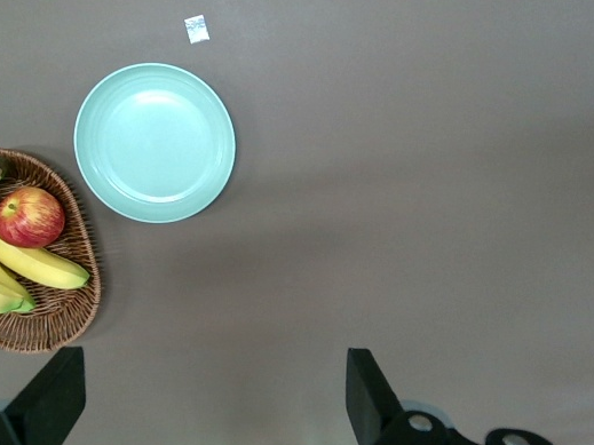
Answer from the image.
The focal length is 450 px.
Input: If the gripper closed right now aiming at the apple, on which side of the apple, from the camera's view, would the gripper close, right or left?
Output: right
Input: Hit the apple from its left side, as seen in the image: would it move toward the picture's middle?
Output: yes
